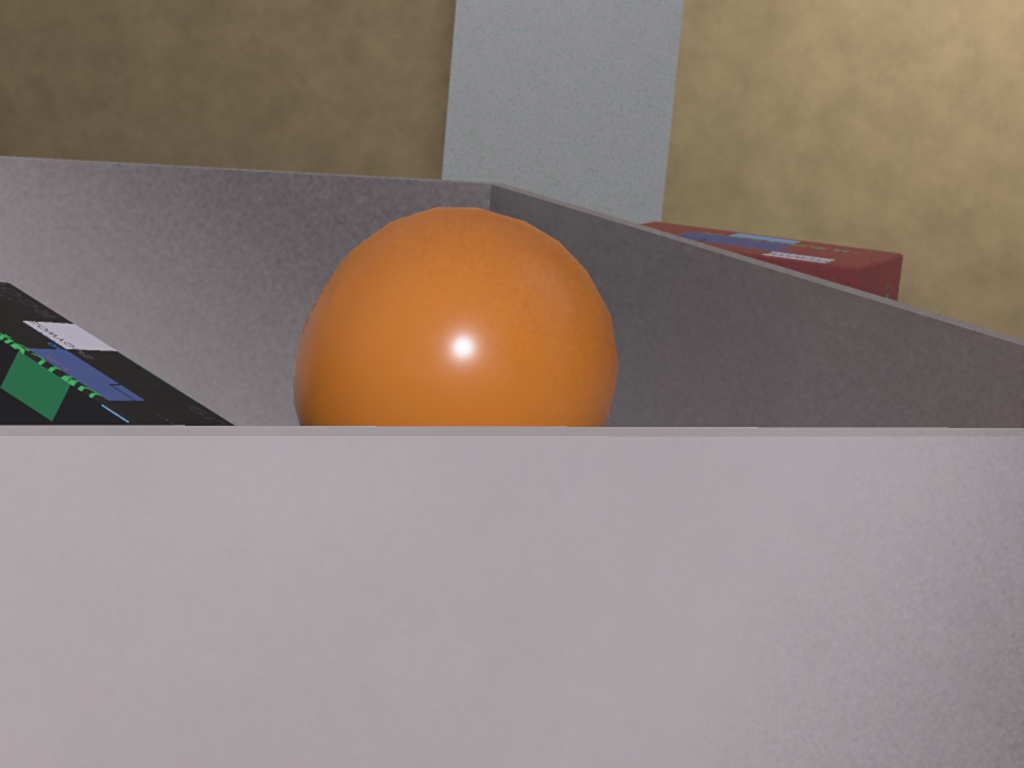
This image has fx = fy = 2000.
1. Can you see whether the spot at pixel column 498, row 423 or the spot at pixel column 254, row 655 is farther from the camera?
The spot at pixel column 498, row 423
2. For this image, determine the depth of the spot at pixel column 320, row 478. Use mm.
266 millimetres
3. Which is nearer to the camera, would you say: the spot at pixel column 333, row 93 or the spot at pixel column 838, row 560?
The spot at pixel column 838, row 560
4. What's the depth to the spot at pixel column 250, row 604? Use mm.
266 millimetres
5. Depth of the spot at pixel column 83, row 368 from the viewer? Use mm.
460 millimetres
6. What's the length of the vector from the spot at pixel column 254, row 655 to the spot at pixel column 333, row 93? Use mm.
3287 millimetres
